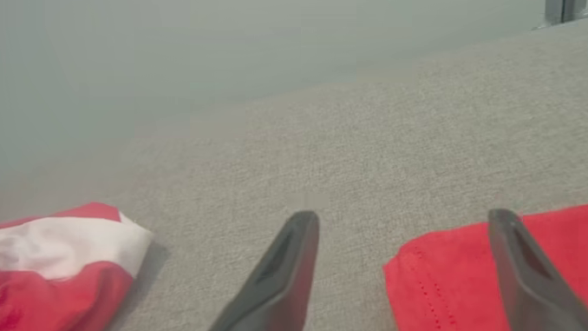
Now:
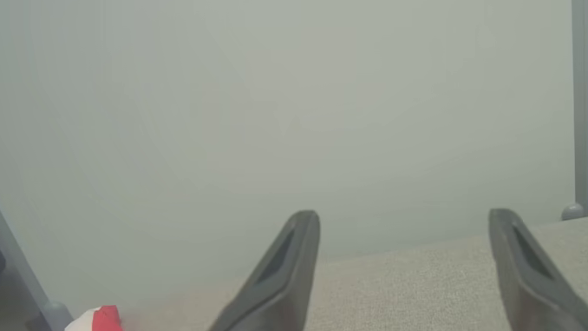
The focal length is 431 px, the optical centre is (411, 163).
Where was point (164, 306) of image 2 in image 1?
[30, 175]
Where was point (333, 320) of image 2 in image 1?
[250, 164]
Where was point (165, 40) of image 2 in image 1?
out of view
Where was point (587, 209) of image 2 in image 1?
[556, 28]
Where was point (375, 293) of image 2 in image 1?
[306, 125]
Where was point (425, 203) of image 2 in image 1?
[369, 31]
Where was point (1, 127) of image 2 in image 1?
out of view
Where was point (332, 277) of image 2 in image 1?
[249, 114]
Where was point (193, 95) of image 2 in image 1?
out of view
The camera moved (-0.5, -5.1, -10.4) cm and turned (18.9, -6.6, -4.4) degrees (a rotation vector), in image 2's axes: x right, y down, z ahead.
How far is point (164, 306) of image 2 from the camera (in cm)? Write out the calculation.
Match in image 1: (30, 175)
Lens distortion: too large to triangulate
Depth ≈ 44.5 cm
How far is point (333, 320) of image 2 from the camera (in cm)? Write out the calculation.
Match in image 1: (250, 164)
Lens distortion: small
Corrected for the turn = (250, 164) rotated by (-18.9, 6.6, 4.4) degrees = (293, 298)
Parallax in x = 293 - 333 = -40 px
Pixels from centre = 293 - 411 = -118 px
Depth = (focal length * move right - pixels from centre * move ahead) / parallax = (431 * (-0.5) - (-118) * (-10.4)) / (-40) = (-215.5 - 1227.2) / (-40) = -1442.7 / (-40) = 36.1 cm
